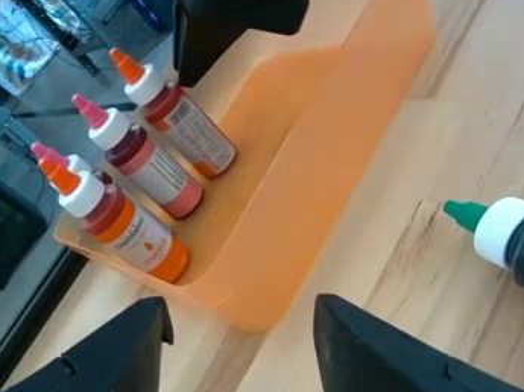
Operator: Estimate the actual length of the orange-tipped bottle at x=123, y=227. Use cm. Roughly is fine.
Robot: 12
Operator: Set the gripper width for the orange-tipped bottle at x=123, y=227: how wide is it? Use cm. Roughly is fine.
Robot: 3
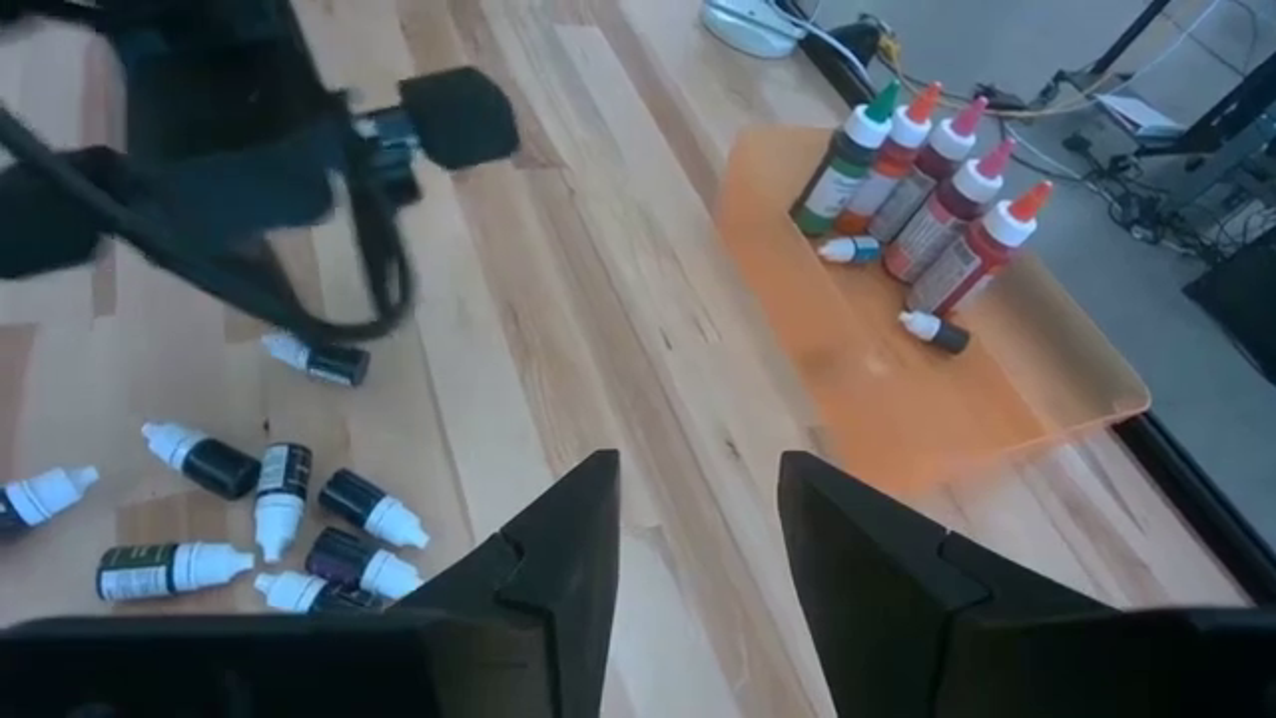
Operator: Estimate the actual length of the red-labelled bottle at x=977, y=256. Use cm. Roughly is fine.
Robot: 11
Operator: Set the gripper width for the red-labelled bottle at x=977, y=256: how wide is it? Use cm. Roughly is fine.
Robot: 3
